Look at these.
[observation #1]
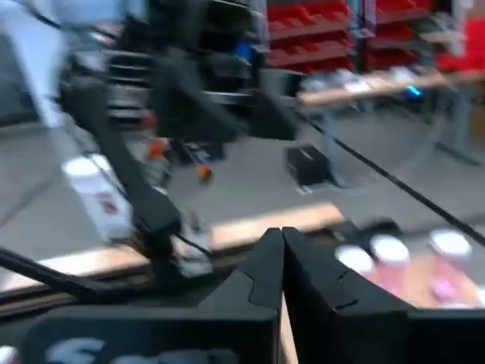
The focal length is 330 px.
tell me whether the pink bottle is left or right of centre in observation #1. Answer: right
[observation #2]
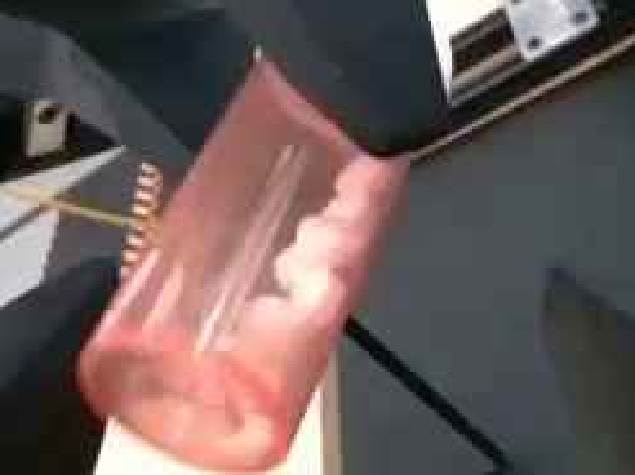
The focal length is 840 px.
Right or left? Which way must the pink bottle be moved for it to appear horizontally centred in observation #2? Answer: right
